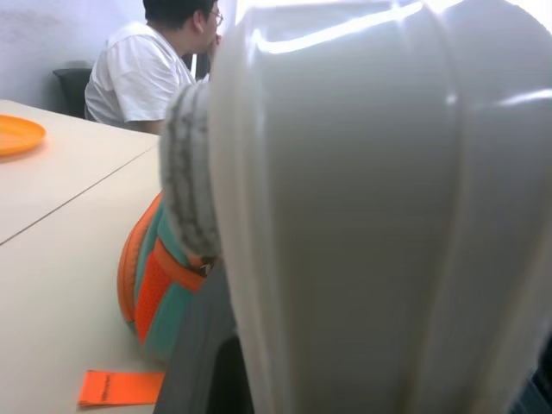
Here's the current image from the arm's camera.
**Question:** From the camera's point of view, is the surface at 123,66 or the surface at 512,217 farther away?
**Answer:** I think the surface at 123,66.

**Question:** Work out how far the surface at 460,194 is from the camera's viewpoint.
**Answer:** The surface at 460,194 sits about 0.045 meters away.

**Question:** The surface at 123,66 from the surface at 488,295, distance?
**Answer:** approx 1.016 meters

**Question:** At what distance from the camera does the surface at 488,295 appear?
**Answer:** About 0.049 meters from the camera.

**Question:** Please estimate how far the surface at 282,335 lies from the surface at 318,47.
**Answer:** It comes to 0.043 meters.

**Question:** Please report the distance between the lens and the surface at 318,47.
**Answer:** Roughly 0.047 meters.

